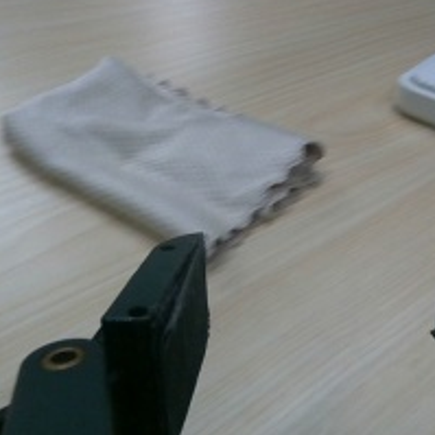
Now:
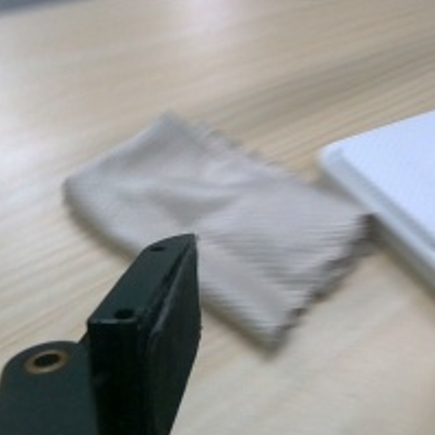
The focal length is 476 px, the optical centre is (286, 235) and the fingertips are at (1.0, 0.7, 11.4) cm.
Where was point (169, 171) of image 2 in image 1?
[112, 109]
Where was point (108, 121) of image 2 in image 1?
[57, 76]
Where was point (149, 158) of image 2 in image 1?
[92, 98]
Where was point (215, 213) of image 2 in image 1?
[157, 144]
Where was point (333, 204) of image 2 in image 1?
[276, 135]
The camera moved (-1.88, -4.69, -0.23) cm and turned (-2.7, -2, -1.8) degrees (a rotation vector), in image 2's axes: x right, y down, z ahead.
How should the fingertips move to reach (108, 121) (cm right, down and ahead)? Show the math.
In image 1: (57, 76)
Lens distortion: small
With the camera's turn undone = (57, 76) rotated by (2.7, 2, 1.8) degrees = (79, 46)
Parallax in y = 46 − 121 = -75 px
Pixels from centre = 46 − 235 = -189 px
Depth = (focal length × move down − pixels from centre × move ahead) ÷ parallax = (476 × (-4.69) − (-189) × (-0.23)) ÷ (-75) = (-2232.44 − 43.47) ÷ (-75) = -2275.91 ÷ (-75) = 30.3 cm
Right of the camera = (x − centre x) × depth ÷ focal length = (108 − 286) × 30.3 ÷ 476 = -11.3 cm
Down from the camera = (y − centre y) × depth ÷ focal length = (121 − 235) × 30.3 ÷ 476 = -7.3 cm
Offset = (right, down, depth) − fingertips = (-11.3, -7.3, 30.3) − (1.0, 0.7, 11.4) = (-12.3, -8.0, 18.9) cm
If I closed now, would that point be between the fingertips? no
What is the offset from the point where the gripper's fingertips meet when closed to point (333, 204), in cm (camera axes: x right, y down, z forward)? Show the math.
In image 1: (276, 135)
Lens distortion: small
With the camera's turn undone = (276, 135) rotated by (2.7, 2, 1.8) degrees = (296, 111)
Parallax in y = 111 − 204 = -93 px
Pixels from centre = 111 − 235 = -124 px
Depth = (focal length × move down − pixels from centre × move ahead) ÷ parallax = (476 × (-4.69) − (-124) × (-0.23)) ÷ (-93) = (-2232.44 − 28.52) ÷ (-93) = -2260.96 ÷ (-93) = 24.3 cm
Right of the camera = (x − centre x) × depth ÷ focal length = (333 − 286) × 24.3 ÷ 476 = 2.4 cm
Down from the camera = (y − centre y) × depth ÷ focal length = (204 − 235) × 24.3 ÷ 476 = -1.6 cm
Offset = (right, down, depth) − fingertips = (2.4, -1.6, 24.3) − (1.0, 0.7, 11.4) = (1.4, -2.3, 12.9) cm
If I closed now, would that point be between the fingertips? no
